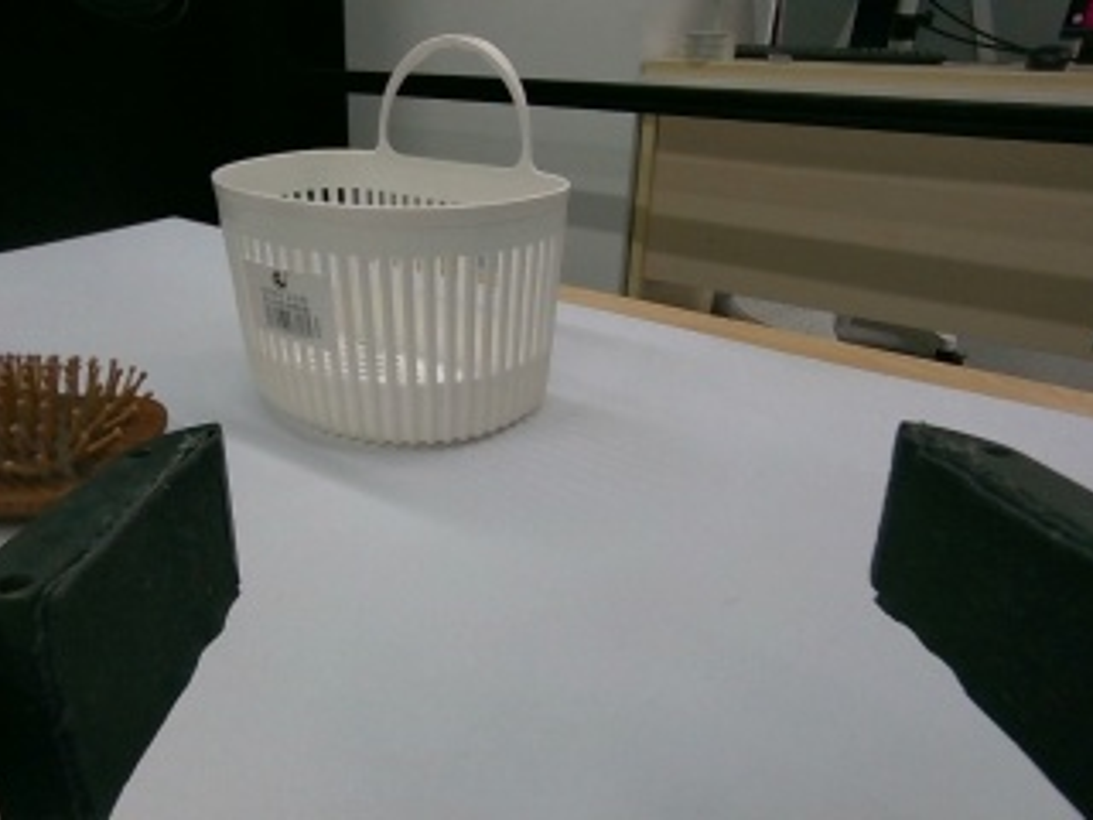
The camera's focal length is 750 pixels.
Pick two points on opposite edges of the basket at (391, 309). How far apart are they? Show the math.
Real span ≈ 13.9 cm
Opposite edges: (235, 281), (566, 215)
Span in the image = √((566 - 235)² + (281 - 215)²) = 338 px
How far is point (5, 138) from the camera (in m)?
1.30
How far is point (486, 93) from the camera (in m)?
1.23
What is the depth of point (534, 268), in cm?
29.7
